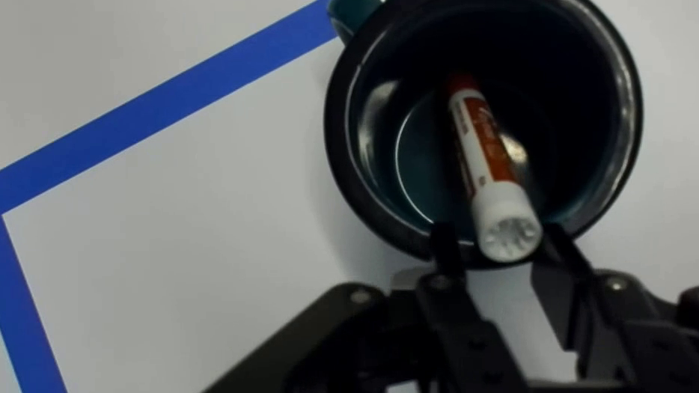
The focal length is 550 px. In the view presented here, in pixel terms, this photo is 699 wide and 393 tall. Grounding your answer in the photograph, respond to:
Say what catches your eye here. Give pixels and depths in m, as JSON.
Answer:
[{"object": "marker", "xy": [486, 144], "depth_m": 0.186}]

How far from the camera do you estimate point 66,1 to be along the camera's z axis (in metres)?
0.322

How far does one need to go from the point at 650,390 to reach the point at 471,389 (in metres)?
0.028

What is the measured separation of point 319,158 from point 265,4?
0.291 ft

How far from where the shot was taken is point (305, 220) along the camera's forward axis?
0.278 metres

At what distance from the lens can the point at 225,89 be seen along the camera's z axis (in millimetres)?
296

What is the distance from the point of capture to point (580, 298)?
5.08 inches

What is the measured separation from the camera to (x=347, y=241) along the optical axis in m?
0.272

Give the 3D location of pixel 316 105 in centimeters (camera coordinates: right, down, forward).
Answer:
(-1.7, -4.7, 28.4)

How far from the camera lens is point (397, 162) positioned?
0.826ft

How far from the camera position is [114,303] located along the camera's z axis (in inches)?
11.57

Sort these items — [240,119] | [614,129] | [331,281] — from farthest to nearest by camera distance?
[240,119] > [331,281] > [614,129]

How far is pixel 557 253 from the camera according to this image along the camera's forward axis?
0.145 m

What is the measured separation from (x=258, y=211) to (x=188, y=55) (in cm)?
9.4

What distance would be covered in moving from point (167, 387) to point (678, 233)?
257mm

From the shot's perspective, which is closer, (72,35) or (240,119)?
(240,119)

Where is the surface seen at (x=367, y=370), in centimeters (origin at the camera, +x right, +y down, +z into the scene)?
(0.4, 3.8, 11.9)

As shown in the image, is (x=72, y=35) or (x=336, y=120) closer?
(x=336, y=120)
